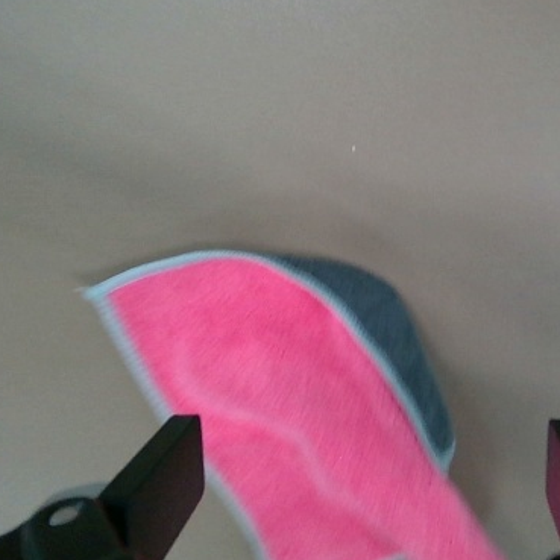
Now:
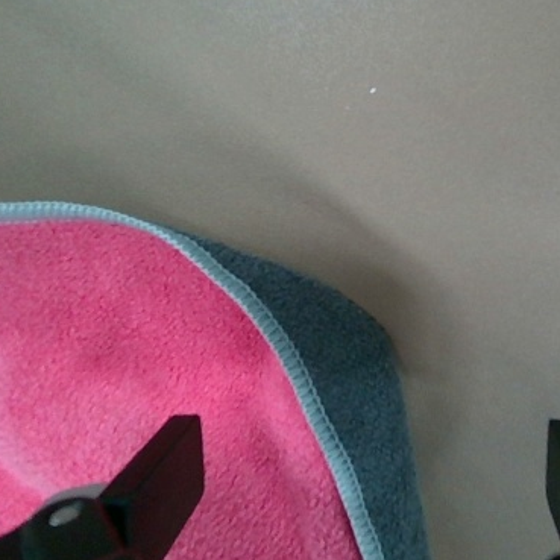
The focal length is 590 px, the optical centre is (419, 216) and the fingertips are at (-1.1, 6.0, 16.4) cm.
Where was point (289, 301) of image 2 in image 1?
[335, 278]
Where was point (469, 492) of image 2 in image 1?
[463, 366]
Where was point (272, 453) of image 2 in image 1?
[344, 366]
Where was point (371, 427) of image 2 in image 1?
[395, 339]
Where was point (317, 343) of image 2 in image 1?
[355, 298]
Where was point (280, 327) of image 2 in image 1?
[332, 295]
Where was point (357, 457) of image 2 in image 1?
[390, 358]
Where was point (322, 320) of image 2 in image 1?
[355, 285]
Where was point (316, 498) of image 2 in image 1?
[373, 383]
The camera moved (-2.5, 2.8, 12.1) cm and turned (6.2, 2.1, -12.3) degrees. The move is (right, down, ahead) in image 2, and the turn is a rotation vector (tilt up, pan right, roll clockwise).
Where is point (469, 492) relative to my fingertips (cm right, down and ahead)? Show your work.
Match in image 1: (463, 366)
Lens distortion: small
Corrected for the turn = (463, 366) rotated by (-6.2, -2.1, 12.3) degrees = (402, 439)
Parallax in x = 402 − 469 = -67 px
Pixels from centre = 402 − 419 = -17 px
Depth = (focal length × move right − pixels from centre × move ahead) ÷ parallax = (590 × (-2.5) − (-17) × 12.1) ÷ (-67) = (-1475 − (-205.7)) ÷ (-67) = -1269.3 ÷ (-67) = 18.9 cm
Right of the camera = (x − centre x) × depth ÷ focal length = (469 − 419) × 18.9 ÷ 590 = 1.6 cm
Down from the camera = (y − centre y) × depth ÷ focal length = (492 − 216) × 18.9 ÷ 590 = 8.8 cm
From the fingertips = (right, down, depth) − fingertips = (1.6, 8.8, 18.9) − (-1.1, 6.0, 16.4) = (2.7, 2.8, 2.5) cm
Between the fingers? no
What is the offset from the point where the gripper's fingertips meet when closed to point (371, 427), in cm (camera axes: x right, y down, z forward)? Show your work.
Match in image 1: (395, 339)
Lens distortion: small, but the parallax is too slight for a reliable depth
Estimated depth ≈ 17.0 cm
Right of the camera = (x − centre x) × depth ÷ focal length = (371 − 419) × 17.0 ÷ 590 = -1.4 cm
Down from the camera = (y − centre y) × depth ÷ focal length = (427 − 216) × 17.0 ÷ 590 = 6.1 cm
From the fingertips = (right, down, depth) − fingertips = (-1.4, 6.1, 17.0) − (-1.1, 6.0, 16.4) = (-0.3, 0.1, 0.6) cm
Between the fingers? maybe
